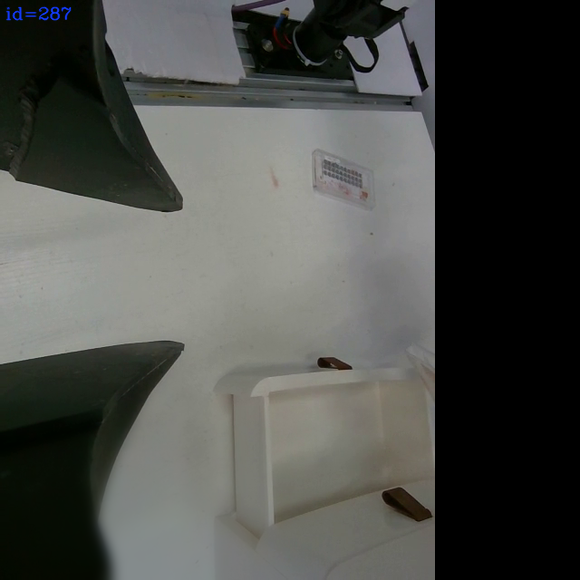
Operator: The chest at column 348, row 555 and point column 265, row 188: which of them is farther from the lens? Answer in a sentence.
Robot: Seen from the camera, of the chest at column 348, row 555 and point column 265, row 188 the further one is point column 265, row 188.
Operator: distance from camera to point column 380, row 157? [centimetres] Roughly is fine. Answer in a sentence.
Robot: The depth of point column 380, row 157 is 59 cm.
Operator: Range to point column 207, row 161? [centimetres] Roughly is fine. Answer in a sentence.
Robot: The camera sees point column 207, row 161 at a depth of 44 cm.
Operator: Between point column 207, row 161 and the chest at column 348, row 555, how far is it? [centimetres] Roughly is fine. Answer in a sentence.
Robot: The real-world distance between the chest at column 348, row 555 and point column 207, row 161 is approximately 41 cm.
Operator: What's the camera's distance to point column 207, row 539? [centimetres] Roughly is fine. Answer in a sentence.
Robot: Seen from the camera, point column 207, row 539 lies at a depth of 36 cm.
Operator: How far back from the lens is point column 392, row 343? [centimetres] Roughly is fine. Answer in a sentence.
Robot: In this image, the depth of point column 392, row 343 is roughly 53 cm.
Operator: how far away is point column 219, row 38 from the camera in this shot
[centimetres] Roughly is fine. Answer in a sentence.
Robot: The picture puts point column 219, row 38 at a depth of 48 cm.
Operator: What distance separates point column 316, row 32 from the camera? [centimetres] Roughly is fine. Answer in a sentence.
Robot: Measured from the camera, point column 316, row 32 is 49 cm away.
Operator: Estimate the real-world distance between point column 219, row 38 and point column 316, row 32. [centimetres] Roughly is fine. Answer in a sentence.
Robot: A straight line from point column 219, row 38 to point column 316, row 32 would be 14 cm long.
